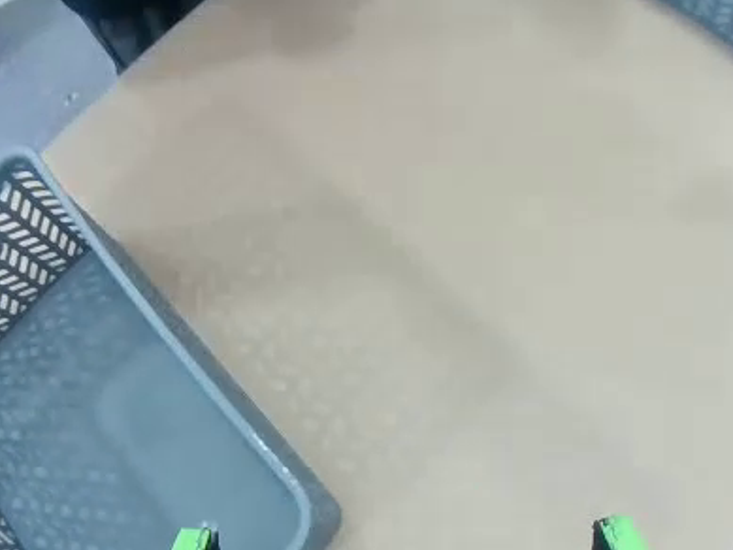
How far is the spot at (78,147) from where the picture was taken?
53.6 cm

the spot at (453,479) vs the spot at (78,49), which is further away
The spot at (78,49)

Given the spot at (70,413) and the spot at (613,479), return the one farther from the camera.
The spot at (70,413)

